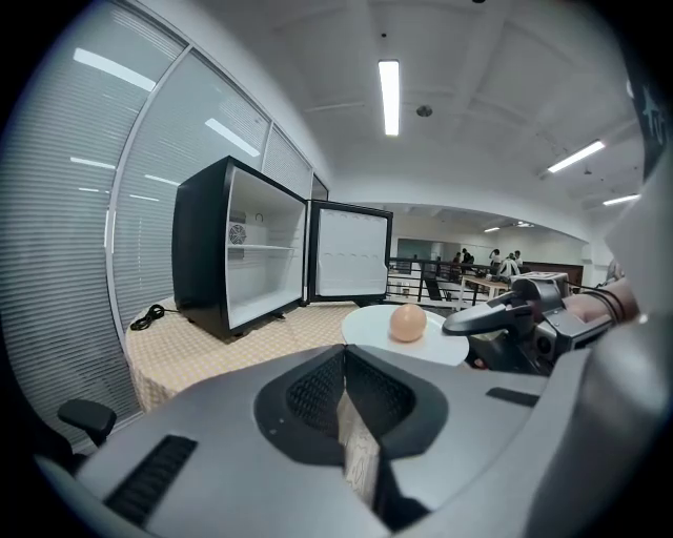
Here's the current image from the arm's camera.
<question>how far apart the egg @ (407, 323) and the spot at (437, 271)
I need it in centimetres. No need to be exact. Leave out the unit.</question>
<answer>413</answer>
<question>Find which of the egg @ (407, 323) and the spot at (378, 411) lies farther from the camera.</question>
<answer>egg @ (407, 323)</answer>
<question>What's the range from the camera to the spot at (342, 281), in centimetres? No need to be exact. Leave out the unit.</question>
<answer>73</answer>
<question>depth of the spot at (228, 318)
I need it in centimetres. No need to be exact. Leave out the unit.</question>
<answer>36</answer>
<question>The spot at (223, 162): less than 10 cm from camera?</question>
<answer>No</answer>
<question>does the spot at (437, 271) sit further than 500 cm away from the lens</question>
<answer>No</answer>
